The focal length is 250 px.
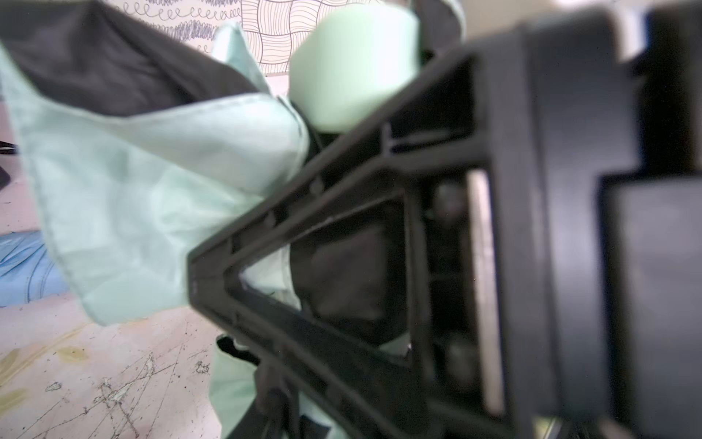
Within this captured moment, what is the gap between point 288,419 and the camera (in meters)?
0.071

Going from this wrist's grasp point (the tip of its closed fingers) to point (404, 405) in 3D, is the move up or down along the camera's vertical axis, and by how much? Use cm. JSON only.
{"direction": "up", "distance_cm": 1.9}

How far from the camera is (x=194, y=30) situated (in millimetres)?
438

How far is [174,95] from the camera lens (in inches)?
2.14

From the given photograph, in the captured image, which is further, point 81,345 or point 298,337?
point 81,345

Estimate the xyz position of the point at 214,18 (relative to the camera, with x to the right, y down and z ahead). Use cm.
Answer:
(-23.7, -32.7, 44.2)

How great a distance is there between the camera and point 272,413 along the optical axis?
2.49 inches

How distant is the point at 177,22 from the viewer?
1.369 ft

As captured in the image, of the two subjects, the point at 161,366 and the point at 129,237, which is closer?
the point at 129,237

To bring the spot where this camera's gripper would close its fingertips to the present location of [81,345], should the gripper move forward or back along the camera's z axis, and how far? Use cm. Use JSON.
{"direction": "forward", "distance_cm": 13.3}

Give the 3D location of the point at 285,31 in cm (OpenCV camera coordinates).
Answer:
(-12.9, -36.7, 53.0)

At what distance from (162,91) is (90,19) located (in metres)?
0.014

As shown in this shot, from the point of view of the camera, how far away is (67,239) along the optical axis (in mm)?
59

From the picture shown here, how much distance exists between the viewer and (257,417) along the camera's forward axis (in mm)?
61

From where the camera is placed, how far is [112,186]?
0.061 meters

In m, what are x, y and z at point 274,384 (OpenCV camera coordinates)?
(-0.020, 0.044, 0.068)

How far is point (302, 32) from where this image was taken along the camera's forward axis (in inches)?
21.69

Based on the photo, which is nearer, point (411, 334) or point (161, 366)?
point (411, 334)

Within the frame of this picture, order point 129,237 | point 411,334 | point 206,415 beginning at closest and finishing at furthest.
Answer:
point 411,334
point 129,237
point 206,415

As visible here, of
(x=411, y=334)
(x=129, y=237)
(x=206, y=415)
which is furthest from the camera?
(x=206, y=415)

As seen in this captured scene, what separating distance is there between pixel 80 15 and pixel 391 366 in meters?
0.087

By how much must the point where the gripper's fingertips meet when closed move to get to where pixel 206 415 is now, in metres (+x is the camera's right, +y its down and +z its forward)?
(-0.127, 0.121, 0.128)

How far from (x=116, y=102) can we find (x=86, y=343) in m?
0.298

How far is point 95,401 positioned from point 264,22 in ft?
1.918

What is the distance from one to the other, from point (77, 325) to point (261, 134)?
31.9 centimetres

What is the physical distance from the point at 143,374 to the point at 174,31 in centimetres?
48.7

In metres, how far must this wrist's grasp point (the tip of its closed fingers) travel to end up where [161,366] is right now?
0.240
